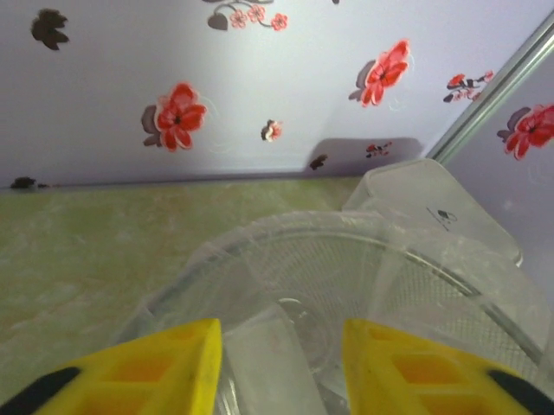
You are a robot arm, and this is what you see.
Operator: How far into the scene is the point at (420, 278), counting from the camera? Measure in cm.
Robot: Looks like 22.7 centimeters.
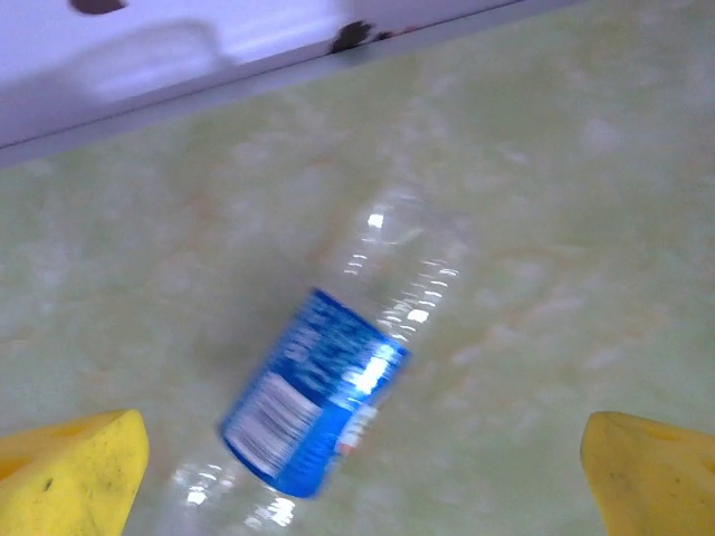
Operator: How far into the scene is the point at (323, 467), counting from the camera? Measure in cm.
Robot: Looks like 18.3 centimeters.
